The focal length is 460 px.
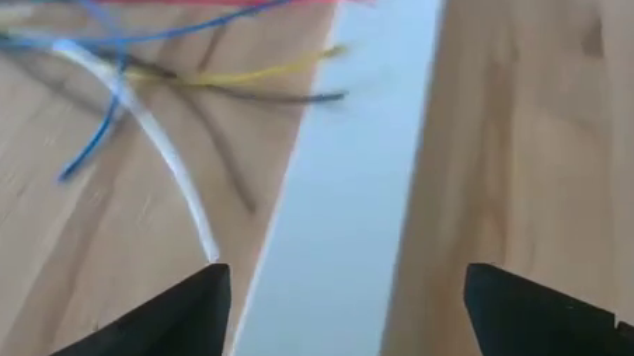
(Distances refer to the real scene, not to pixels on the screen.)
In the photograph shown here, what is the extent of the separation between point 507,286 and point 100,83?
19.9 centimetres

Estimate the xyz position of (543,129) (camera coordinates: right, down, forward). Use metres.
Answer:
(0.104, -0.022, 0.212)

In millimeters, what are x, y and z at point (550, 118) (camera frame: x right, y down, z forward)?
(108, -27, 216)

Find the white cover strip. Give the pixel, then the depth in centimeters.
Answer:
[342,230], 18.2 centimeters

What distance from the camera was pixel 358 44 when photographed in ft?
0.765

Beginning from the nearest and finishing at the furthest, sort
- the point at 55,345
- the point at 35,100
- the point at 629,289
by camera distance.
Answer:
the point at 55,345, the point at 629,289, the point at 35,100

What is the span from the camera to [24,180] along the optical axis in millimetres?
187

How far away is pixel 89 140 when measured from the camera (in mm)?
198

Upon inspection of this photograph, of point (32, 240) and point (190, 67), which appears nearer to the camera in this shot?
point (32, 240)

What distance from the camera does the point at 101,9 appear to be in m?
0.239

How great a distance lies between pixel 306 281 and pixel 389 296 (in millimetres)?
32

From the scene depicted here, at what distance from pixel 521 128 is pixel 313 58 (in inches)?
4.06

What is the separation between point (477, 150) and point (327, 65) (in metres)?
0.082

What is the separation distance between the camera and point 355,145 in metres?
0.203

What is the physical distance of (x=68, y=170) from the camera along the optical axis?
19.0cm

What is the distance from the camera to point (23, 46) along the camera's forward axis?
224 mm

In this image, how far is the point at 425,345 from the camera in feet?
0.530
